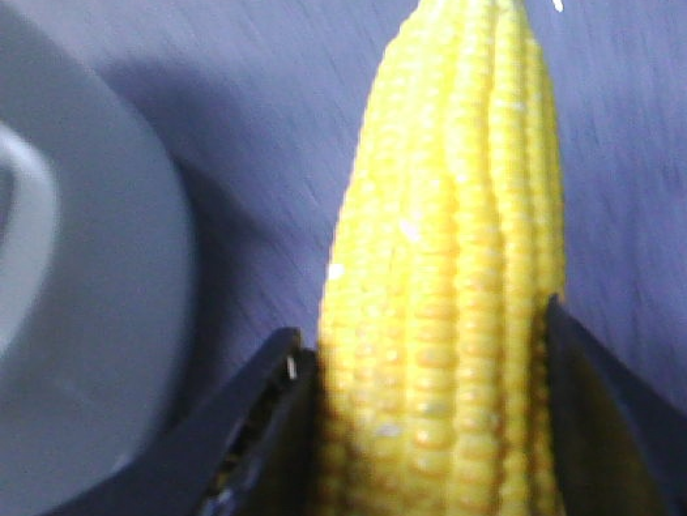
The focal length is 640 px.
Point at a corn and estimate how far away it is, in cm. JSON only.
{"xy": [451, 251], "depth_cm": 9.9}
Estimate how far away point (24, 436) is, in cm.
18.7
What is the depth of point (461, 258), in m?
0.10
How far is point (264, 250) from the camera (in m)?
0.29
